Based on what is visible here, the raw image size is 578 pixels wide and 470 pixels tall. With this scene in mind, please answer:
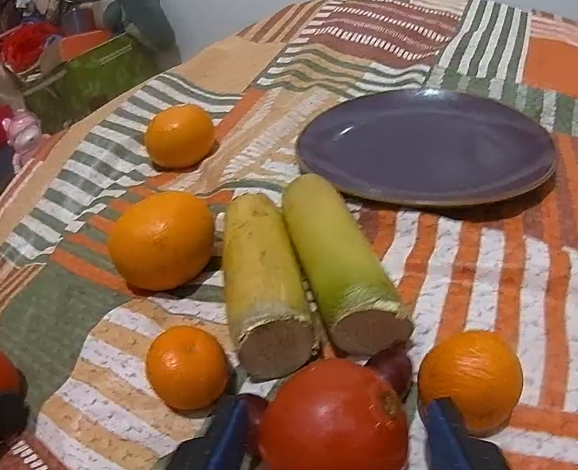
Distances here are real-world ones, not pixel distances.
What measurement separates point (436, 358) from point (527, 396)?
0.150 ft

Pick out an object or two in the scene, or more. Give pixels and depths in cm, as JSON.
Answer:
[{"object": "grey-green cushion", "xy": [137, 3], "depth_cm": 130.4}, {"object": "green box", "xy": [92, 74], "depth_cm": 128.1}]

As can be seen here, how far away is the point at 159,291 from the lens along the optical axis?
212mm

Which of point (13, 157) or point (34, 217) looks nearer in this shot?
point (34, 217)

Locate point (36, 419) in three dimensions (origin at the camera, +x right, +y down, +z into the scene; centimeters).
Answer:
(-12.8, 8.1, 14.8)

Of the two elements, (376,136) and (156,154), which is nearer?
(376,136)

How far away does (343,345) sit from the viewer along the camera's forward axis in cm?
15.0

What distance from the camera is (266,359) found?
0.487ft

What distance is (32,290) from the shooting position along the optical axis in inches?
8.98

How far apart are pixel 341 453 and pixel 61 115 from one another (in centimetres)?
167.5

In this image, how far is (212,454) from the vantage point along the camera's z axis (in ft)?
0.256

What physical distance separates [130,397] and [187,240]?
0.282 ft

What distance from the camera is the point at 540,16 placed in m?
0.495

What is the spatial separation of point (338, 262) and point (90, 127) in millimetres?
360

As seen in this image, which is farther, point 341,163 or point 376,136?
point 376,136

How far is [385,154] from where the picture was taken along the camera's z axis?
0.286m

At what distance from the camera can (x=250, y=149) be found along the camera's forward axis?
1.033 ft

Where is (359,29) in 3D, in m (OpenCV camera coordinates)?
(0.086, -0.285, 0.481)
